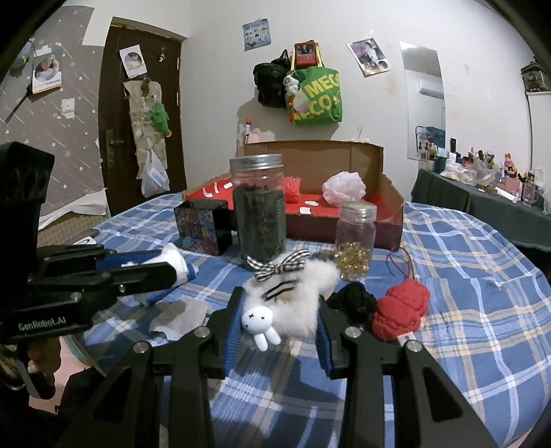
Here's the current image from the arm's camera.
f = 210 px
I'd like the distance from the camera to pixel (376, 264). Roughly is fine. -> 0.23m
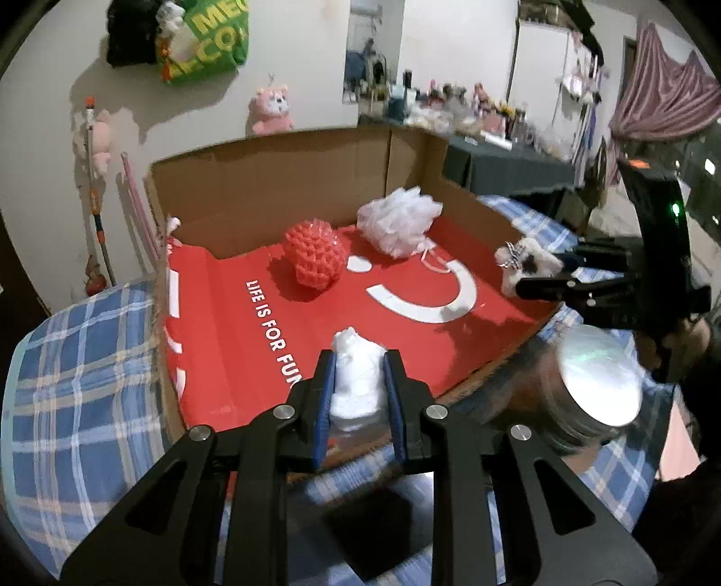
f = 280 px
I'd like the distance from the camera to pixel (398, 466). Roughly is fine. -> 0.16m
